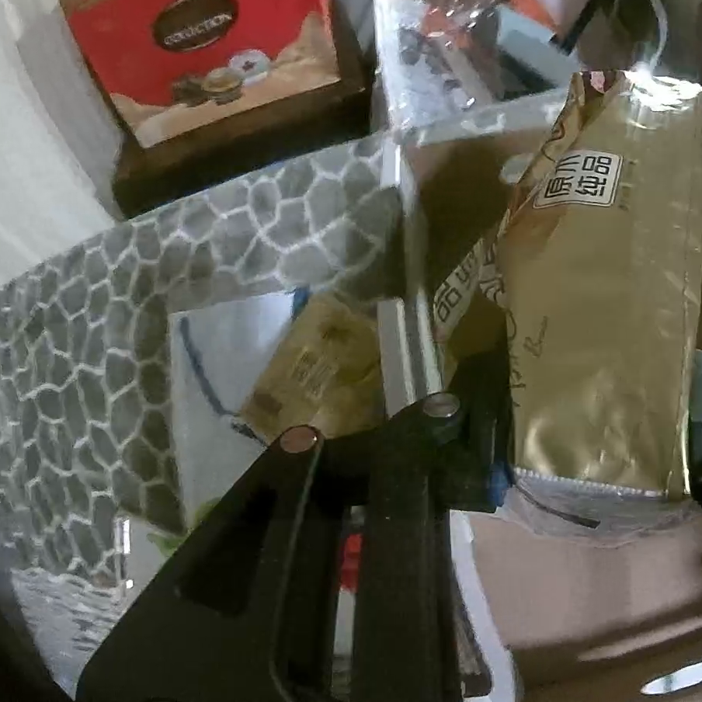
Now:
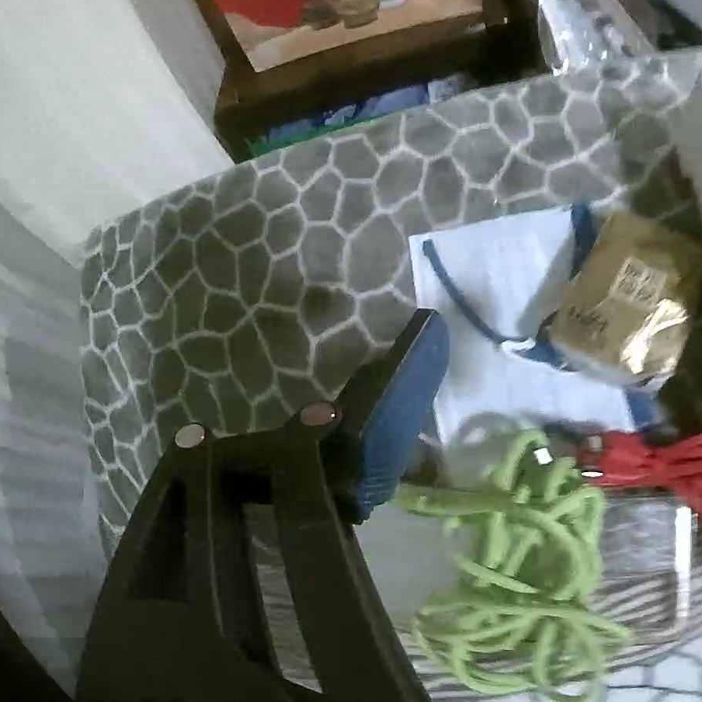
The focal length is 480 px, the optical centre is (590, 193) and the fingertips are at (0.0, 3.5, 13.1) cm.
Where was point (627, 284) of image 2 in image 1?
[300, 372]
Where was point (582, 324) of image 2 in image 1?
[261, 408]
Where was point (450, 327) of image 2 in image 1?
[191, 397]
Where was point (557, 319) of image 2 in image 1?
[248, 400]
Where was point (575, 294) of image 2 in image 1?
[266, 378]
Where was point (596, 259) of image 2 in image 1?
[288, 345]
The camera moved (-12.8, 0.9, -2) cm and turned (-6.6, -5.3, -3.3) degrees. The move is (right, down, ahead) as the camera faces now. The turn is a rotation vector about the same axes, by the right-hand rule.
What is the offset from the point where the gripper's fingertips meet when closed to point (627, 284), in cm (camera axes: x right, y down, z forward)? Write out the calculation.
Same point in image 1: (300, 372)
Lens distortion: too large to triangulate
Depth ≈ 20.7 cm
Right of the camera = (x - centre x) * depth / focal length = (627 - 590) * 20.7 / 480 = 1.6 cm
Down from the camera = (y - centre y) * depth / focal length = (284 - 193) * 20.7 / 480 = 3.9 cm
From the fingertips = (right, down, depth) - fingertips = (1.6, 3.9, 20.7) - (0.0, 3.5, 13.1) = (1.6, 0.4, 7.6) cm
Between the fingers? no
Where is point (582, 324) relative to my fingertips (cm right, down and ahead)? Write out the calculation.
Same point in image 1: (261, 408)
Lens distortion: too large to triangulate
Depth ≈ 19.8 cm
Right of the camera ≈ -0.4 cm
Down from the camera ≈ 5.6 cm
From the fingertips = (right, down, depth) - fingertips = (-0.4, 5.6, 19.8) - (0.0, 3.5, 13.1) = (-0.4, 2.1, 6.7) cm
Between the fingers? no
